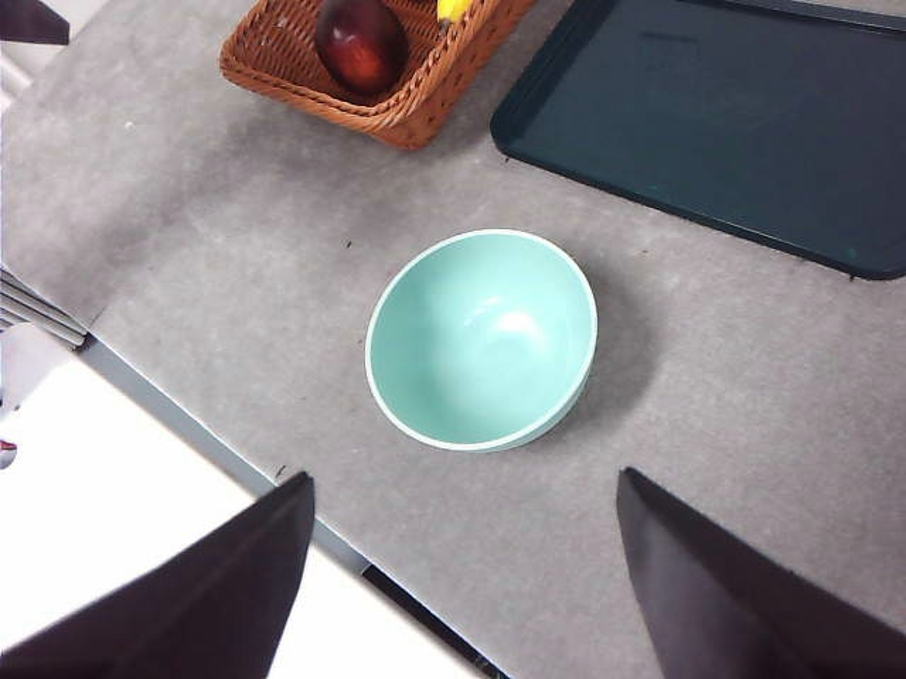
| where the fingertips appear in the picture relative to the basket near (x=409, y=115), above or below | below |
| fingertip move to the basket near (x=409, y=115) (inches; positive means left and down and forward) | 1, -2, 12 |
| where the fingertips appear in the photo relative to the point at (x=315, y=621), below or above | above |
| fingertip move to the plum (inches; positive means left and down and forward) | 3, -4, 15 |
